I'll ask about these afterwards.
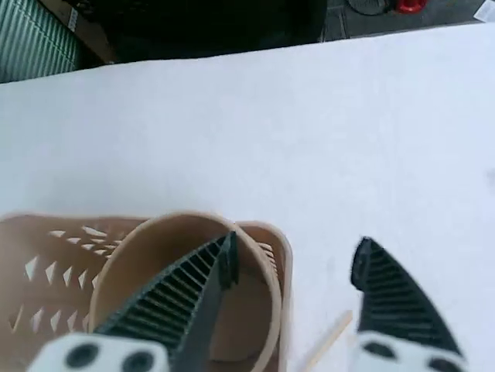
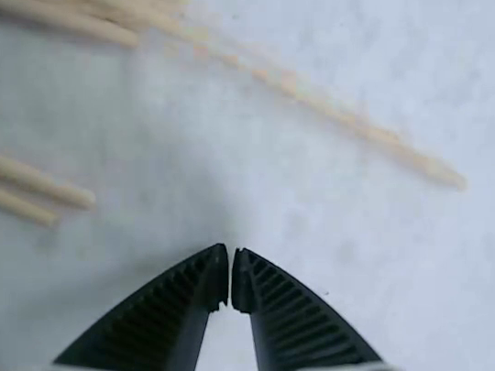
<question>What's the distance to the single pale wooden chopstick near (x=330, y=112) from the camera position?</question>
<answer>Around 15.3 centimetres</answer>
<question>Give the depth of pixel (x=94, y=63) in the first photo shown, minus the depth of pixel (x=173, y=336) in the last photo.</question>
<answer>113.2 centimetres</answer>
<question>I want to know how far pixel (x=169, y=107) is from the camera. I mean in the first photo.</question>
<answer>Around 36.6 centimetres</answer>
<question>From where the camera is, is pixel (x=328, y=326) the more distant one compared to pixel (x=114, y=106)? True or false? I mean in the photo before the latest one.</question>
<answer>False</answer>
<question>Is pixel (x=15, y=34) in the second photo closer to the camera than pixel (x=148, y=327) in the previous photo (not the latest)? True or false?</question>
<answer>False</answer>
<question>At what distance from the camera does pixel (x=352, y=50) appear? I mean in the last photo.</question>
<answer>Around 15.3 centimetres</answer>
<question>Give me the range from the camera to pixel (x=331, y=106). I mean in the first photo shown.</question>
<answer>Around 34.2 centimetres</answer>
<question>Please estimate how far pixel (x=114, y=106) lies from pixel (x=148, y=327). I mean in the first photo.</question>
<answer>Around 33.7 centimetres</answer>
